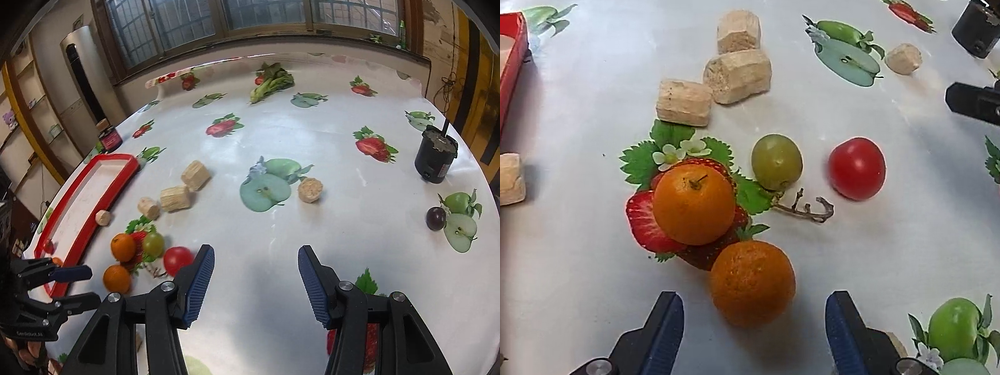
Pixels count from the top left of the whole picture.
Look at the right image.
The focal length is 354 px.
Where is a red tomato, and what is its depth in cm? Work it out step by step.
Pixel: (856, 169)
Edge pixels: (845, 140), (868, 198)
Span in pixels = sqrt((868 - 845)^2 + (198 - 140)^2) = 62 px
Physical span ≈ 3.3 cm
Distance = focal length * physical span / span in pixels = 354 * 3.3 / 62 = 18.8 cm
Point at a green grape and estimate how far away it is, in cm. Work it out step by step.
Pixel: (776, 162)
Edge pixels: (755, 142), (795, 182)
Span in pixels = sqrt((795 - 755)^2 + (182 - 142)^2) = 57 px
Physical span ≈ 2.8 cm
Distance = focal length * physical span / span in pixels = 354 * 2.8 / 57 = 17.4 cm
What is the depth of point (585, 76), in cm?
19.2
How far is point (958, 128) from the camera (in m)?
0.258
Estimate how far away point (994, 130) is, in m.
0.277
